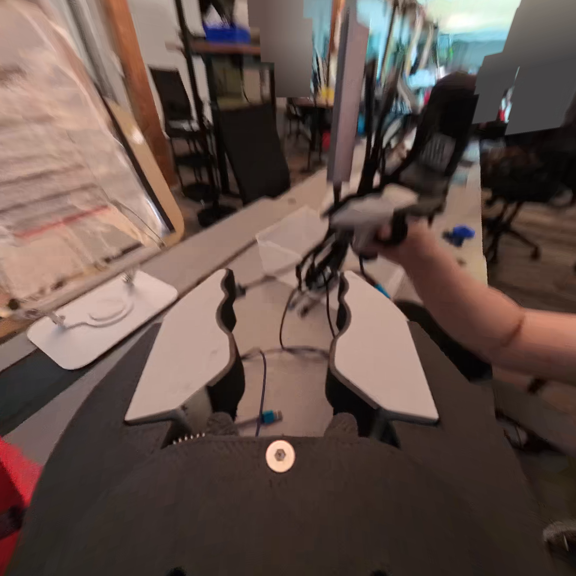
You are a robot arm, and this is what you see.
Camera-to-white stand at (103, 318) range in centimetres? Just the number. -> 46.0
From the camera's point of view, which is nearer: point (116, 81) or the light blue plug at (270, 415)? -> light blue plug at (270, 415)
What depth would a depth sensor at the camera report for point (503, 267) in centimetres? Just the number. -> 182.9
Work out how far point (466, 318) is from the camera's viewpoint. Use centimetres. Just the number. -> 35.8
